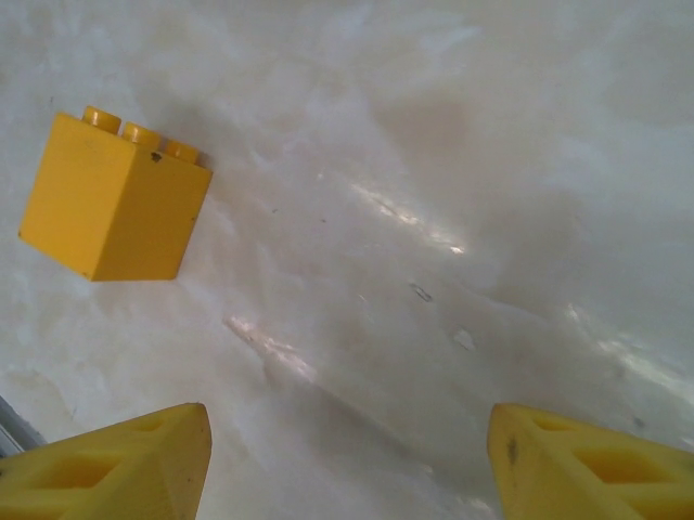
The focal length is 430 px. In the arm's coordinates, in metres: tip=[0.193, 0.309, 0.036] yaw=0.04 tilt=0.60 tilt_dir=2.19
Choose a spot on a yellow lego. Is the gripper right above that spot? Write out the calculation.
Yellow lego: at (114, 205)
Where the gripper would land: (382, 396)
Gap right in the picture ≈ -0.062 m
Gap up in the picture ≈ 0.051 m
Picture right, in the arm's axes = (cos(yaw), sin(yaw)) = (cos(0.04), sin(0.04)) = (0.999, 0.040)
Picture up, in the arm's axes = (-sin(yaw), cos(yaw)) = (-0.040, 0.999)
Move = gap right × picture right + gap up × picture up = -0.062 × (0.999, 0.040) + 0.051 × (-0.040, 0.999) = (-0.064, 0.048) m
New position = tip + move = (0.193, 0.309) + (-0.064, 0.048) = (0.129, 0.357) m
Length of the move = √((-0.064)² + 0.048²) = 0.080 m
Lined up (within 0.02 m)? 0.080 ≥ 0.02, so no
